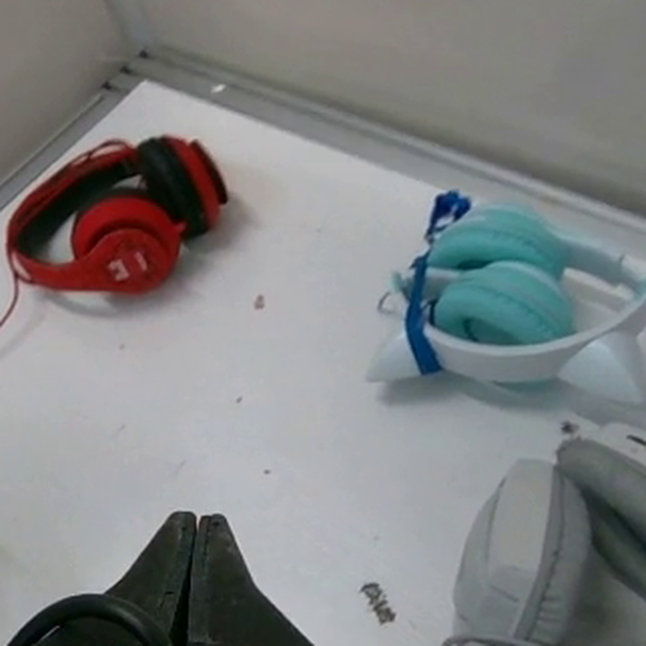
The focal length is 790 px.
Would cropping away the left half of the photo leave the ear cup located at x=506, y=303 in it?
Yes
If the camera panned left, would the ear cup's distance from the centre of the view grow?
Yes
